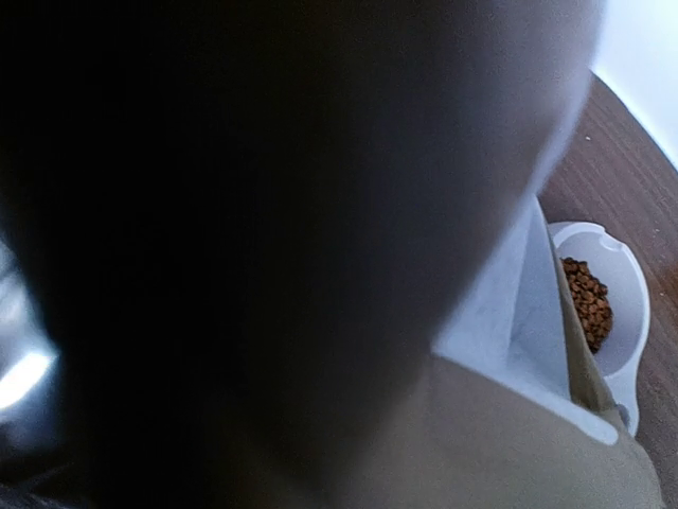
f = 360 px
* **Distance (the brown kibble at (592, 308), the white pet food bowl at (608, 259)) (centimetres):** 4.9
